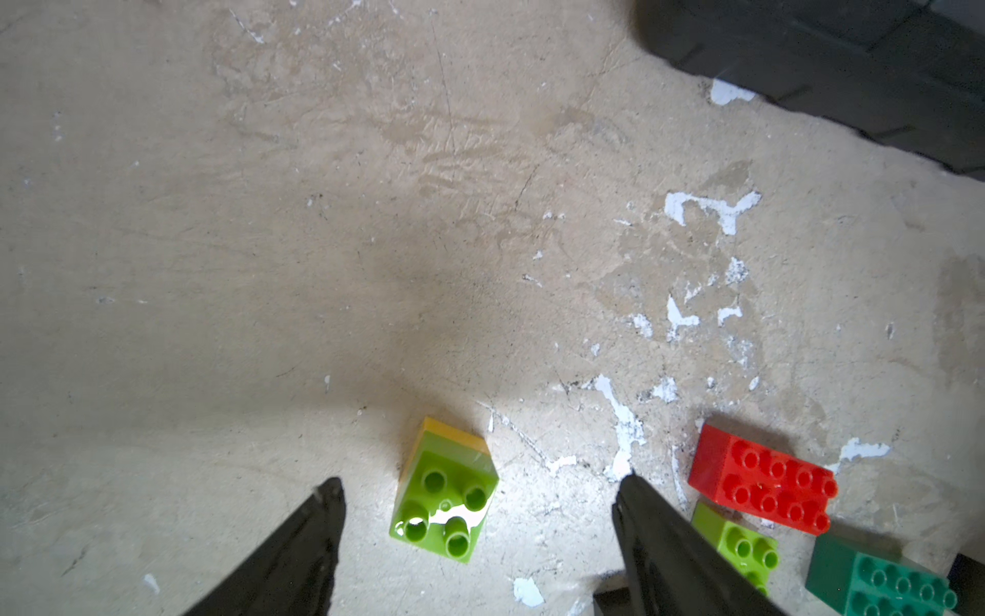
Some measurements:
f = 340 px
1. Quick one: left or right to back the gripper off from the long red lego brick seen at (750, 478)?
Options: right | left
left
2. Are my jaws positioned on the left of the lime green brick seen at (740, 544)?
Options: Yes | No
Yes
